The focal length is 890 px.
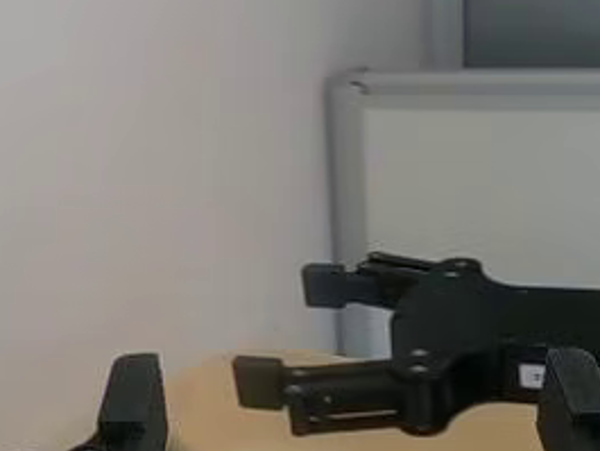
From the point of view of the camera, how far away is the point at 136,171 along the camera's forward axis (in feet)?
2.089

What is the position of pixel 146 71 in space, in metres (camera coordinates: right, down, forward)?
(-0.106, -0.106, 0.638)

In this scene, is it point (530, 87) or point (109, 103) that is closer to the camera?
point (109, 103)

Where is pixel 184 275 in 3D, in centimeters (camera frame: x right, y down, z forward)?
(-9.0, 4.0, 70.6)

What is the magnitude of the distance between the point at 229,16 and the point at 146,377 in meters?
0.596

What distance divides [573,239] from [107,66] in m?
0.437

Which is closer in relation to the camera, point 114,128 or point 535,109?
point 114,128

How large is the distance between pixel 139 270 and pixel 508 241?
35.5 centimetres

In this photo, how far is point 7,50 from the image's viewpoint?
51.8 cm

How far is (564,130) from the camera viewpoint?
0.779 m

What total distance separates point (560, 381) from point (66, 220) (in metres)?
0.456

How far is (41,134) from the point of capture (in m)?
0.549

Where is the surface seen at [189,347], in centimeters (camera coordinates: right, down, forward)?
(-8.8, 9.8, 71.0)

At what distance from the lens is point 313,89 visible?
0.888 m

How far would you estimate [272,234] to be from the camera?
2.729 ft

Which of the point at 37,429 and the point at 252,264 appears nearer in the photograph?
the point at 37,429

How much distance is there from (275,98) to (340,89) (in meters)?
0.088

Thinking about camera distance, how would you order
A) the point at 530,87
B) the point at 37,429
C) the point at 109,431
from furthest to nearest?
1. the point at 530,87
2. the point at 37,429
3. the point at 109,431

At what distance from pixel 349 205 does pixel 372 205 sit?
0.034m

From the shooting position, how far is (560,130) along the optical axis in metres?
0.781

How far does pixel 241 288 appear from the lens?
30.95 inches

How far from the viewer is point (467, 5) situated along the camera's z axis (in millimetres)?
1179

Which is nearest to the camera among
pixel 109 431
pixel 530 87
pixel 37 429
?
pixel 109 431
